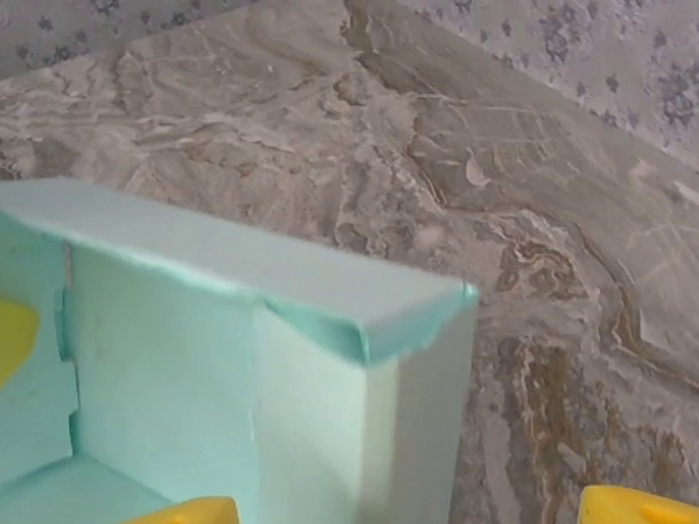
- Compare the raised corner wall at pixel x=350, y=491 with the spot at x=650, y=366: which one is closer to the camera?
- the raised corner wall at pixel x=350, y=491
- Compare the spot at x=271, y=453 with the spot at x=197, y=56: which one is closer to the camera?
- the spot at x=271, y=453
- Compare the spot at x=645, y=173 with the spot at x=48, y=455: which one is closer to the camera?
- the spot at x=48, y=455
